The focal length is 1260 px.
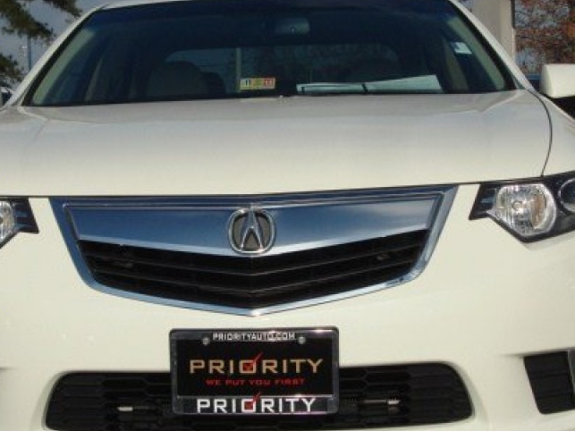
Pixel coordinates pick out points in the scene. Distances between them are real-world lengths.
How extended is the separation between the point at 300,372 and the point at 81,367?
521mm

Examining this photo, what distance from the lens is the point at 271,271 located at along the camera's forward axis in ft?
9.84

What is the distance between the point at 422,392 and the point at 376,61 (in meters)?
1.74

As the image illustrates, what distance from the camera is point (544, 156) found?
3243mm

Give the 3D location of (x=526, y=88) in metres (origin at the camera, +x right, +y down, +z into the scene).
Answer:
(0.80, -0.43, 4.22)

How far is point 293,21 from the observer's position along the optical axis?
4602 mm

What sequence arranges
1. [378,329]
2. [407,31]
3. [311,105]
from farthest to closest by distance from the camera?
[407,31] > [311,105] > [378,329]

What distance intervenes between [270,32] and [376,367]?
1915mm

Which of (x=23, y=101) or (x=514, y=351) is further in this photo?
(x=23, y=101)

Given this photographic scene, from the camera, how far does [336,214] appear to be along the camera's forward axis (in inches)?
120

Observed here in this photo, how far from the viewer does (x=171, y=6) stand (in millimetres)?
4868

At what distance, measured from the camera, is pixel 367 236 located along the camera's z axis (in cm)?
301

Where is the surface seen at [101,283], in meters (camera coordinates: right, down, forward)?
(-0.45, 0.17, 3.04)

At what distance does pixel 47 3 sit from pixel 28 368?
119ft

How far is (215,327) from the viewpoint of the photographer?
9.73 feet

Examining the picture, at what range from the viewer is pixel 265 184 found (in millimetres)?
3054

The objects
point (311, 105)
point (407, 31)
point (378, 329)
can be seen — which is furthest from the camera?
point (407, 31)

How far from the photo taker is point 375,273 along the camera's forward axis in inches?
119

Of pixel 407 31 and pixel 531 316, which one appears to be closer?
pixel 531 316

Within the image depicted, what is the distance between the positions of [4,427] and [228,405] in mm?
561

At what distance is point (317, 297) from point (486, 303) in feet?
1.31

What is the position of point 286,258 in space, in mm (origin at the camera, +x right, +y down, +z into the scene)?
(-2, 103, 3001)

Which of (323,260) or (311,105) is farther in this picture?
(311,105)
